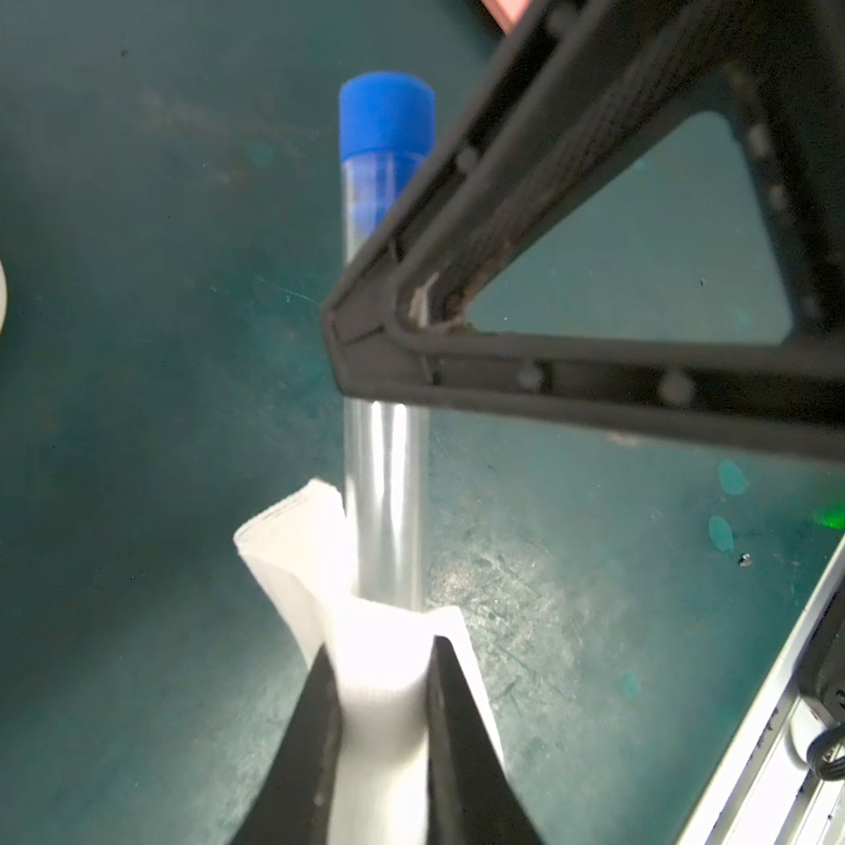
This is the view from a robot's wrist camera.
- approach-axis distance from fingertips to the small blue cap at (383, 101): 22 mm
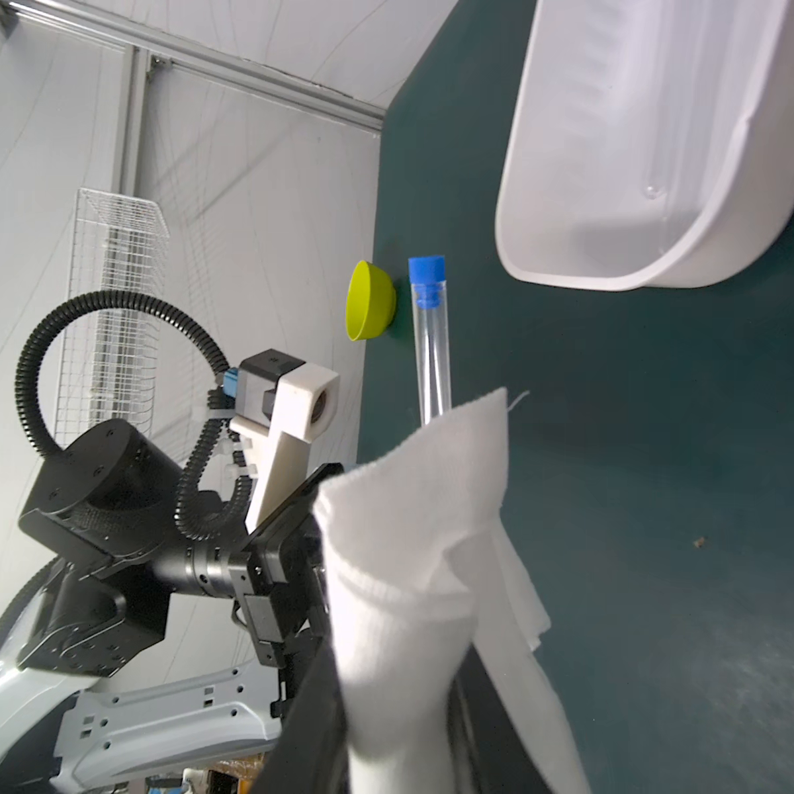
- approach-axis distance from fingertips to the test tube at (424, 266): 114 mm
